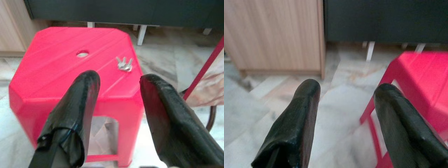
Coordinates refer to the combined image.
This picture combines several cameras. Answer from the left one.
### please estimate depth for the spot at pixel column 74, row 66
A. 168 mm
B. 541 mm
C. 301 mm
C

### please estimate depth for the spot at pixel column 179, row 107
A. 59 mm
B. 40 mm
A

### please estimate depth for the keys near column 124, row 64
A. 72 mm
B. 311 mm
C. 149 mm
B

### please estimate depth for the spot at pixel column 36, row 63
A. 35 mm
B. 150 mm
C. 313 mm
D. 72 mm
C

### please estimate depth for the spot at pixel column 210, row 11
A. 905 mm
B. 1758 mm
A

